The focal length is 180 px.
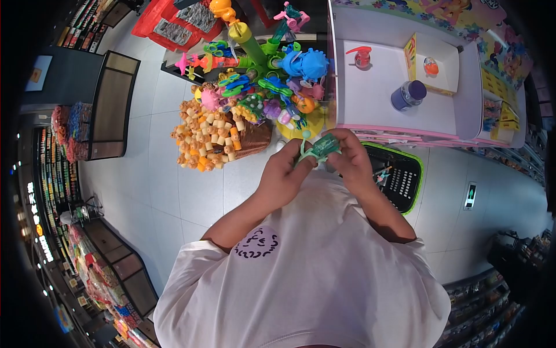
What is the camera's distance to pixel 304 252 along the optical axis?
236mm

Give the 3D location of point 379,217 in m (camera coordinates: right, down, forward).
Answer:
(0.193, 0.096, 0.328)

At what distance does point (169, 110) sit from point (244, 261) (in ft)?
6.531

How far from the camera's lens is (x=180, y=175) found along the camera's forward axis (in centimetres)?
160.5

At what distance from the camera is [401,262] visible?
0.679 ft

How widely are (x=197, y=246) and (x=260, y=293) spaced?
0.728 ft

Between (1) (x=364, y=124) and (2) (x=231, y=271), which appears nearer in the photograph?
(2) (x=231, y=271)

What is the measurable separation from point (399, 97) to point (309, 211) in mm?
361

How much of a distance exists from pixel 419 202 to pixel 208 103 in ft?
5.285

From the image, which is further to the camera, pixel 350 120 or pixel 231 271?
pixel 350 120

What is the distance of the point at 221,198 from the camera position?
5.111 feet

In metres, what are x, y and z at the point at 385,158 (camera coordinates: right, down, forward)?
(0.747, -0.099, 1.206)

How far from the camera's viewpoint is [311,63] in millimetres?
261

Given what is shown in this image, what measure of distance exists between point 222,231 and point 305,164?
0.211 metres

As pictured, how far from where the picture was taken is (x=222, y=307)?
15.5 centimetres

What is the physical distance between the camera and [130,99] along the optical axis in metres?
1.672

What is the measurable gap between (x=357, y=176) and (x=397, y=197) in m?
1.003

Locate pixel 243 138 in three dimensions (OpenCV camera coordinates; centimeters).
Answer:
(-20.8, -16.1, 83.8)

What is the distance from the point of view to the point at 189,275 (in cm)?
23.0

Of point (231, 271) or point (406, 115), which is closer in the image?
point (231, 271)

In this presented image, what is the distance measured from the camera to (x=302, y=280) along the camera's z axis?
19.4cm
